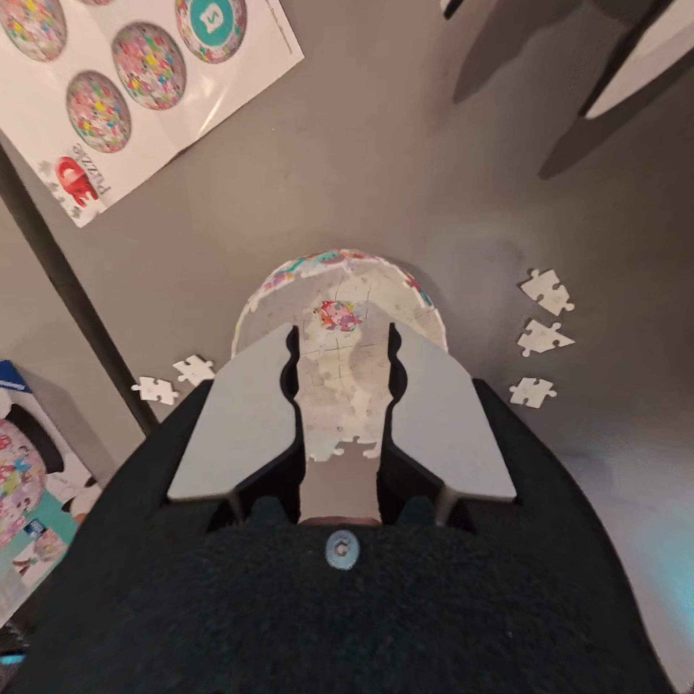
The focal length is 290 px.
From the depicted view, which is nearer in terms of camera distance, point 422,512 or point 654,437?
point 422,512

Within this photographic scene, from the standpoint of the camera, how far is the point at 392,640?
4.0 cm

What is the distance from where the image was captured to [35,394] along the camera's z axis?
290 millimetres

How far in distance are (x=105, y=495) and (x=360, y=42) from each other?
0.849 feet

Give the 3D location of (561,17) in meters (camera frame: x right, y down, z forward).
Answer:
(0.127, -0.196, 0.173)

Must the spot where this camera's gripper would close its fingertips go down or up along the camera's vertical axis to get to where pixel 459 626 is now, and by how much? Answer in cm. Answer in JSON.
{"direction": "down", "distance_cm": 4.9}

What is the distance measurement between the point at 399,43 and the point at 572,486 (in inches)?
9.82

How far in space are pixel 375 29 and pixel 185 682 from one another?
280 millimetres

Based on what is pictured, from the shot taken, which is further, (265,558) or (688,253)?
(688,253)

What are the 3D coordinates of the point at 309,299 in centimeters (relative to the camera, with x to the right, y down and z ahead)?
(-2.1, -2.6, 16.3)

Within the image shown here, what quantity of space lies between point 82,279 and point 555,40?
37.9cm

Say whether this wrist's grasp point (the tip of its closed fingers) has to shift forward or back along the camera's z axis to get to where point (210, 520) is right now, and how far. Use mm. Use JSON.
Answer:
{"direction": "back", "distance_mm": 86}

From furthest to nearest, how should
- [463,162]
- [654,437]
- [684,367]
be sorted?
[654,437] → [684,367] → [463,162]

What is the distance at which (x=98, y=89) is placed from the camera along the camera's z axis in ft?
0.65

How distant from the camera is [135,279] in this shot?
243 mm

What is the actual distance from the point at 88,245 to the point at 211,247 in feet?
0.33

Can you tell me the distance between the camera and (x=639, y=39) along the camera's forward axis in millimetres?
98

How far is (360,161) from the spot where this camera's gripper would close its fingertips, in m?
0.14

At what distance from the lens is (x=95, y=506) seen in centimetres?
5.9

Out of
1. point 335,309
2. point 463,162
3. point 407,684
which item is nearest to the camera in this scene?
point 407,684

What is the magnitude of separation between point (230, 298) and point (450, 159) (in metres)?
0.20

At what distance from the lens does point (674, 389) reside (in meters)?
0.26

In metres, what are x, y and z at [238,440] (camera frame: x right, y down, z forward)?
(-0.027, 0.023, 0.072)

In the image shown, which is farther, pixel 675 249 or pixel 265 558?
pixel 675 249

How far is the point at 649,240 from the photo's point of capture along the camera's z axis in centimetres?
21.4

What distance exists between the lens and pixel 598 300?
0.760 ft

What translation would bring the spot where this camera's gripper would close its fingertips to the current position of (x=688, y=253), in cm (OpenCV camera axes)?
(25.4, -6.0, 7.2)
